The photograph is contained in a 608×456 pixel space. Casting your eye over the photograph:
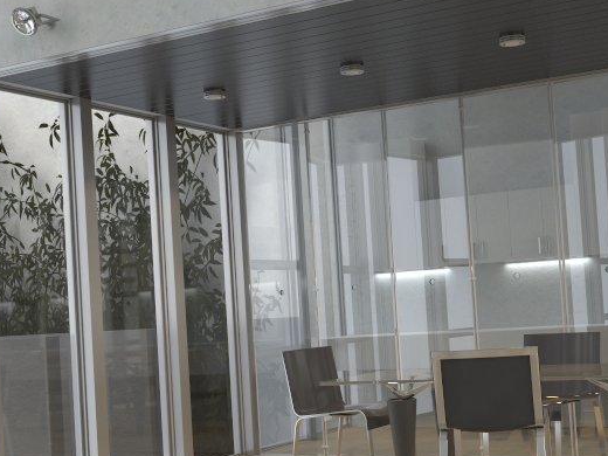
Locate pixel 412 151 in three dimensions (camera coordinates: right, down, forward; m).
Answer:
(0.82, -0.58, 7.87)

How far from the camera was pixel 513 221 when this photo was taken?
7.42 metres

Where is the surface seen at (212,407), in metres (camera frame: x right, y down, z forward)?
(-0.73, 1.43, 8.25)

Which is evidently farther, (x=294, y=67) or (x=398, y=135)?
(x=398, y=135)

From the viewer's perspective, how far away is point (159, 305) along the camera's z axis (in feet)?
25.6

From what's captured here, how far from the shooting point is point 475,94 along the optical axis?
7.64 meters

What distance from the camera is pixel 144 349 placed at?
7.62 m

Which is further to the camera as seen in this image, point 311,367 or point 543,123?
point 543,123

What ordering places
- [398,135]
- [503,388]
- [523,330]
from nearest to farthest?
1. [503,388]
2. [523,330]
3. [398,135]

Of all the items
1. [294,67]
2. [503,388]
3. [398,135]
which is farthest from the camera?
[398,135]

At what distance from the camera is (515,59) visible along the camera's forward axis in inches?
261

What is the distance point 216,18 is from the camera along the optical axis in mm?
5426

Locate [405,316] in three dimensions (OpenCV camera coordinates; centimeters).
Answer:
(77, 67, 786)

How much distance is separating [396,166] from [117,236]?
7.09 feet

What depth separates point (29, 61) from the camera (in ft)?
20.0

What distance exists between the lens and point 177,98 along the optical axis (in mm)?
7319

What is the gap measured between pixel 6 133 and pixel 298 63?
1905 millimetres

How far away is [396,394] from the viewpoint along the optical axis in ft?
19.7

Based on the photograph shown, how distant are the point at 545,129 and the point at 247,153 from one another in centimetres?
256

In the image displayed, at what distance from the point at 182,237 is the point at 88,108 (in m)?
1.40

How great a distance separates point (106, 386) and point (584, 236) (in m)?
3.48

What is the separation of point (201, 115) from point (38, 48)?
2.04 meters

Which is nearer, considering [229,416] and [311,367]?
[311,367]
